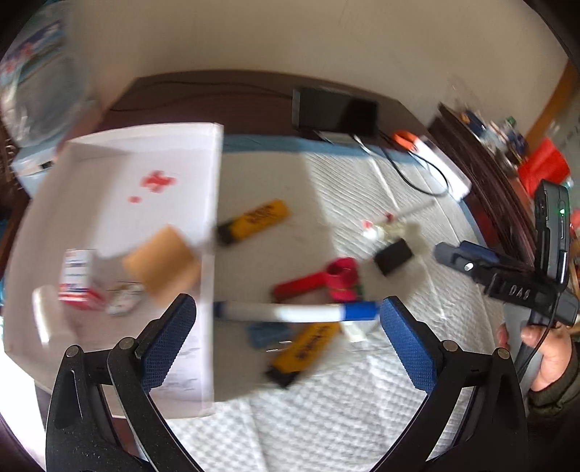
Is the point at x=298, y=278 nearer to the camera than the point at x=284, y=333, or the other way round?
The point at x=284, y=333

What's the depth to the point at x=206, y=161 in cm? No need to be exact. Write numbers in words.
Twenty-six centimetres

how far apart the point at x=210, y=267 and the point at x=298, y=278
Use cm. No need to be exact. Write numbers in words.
Nine centimetres

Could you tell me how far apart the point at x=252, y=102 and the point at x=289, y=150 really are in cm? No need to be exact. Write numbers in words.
Seventeen centimetres

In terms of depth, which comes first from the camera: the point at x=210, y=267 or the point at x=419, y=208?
The point at x=210, y=267

